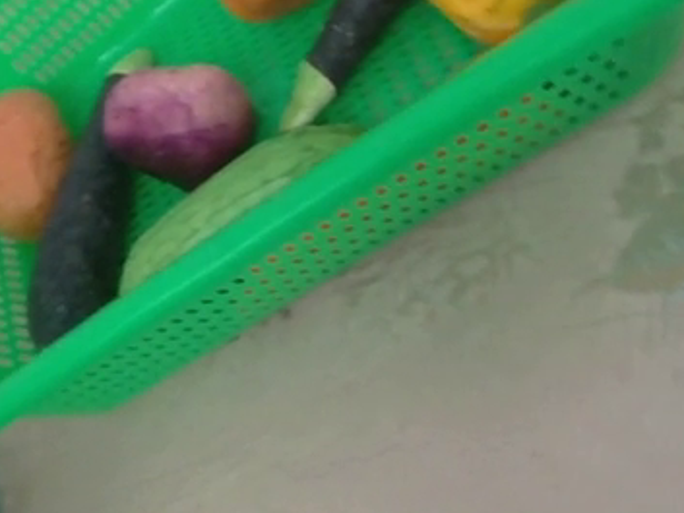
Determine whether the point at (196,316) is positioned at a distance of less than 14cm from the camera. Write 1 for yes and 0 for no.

0

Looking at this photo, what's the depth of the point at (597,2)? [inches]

I'd say 7.7in.

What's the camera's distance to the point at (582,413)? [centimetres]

25.3cm or so.

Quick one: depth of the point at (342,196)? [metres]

0.213m, roughly.

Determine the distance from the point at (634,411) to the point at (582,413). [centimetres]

My estimate is 1.6cm.

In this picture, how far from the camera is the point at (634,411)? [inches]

Depth: 9.7in.

